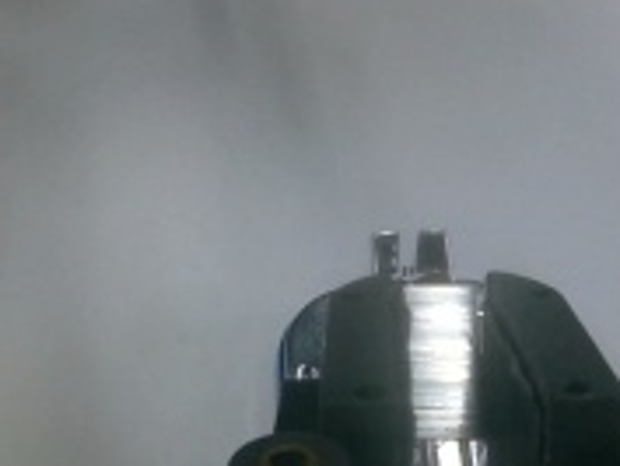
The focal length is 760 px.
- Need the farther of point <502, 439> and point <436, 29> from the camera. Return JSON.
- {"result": "point <436, 29>"}
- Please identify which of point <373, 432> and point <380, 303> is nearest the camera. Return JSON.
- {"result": "point <373, 432>"}
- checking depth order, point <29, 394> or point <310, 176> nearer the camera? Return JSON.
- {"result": "point <29, 394>"}
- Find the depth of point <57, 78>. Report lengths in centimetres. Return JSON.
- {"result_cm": 24.4}
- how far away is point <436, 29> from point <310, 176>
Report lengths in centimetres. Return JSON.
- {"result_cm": 7.2}
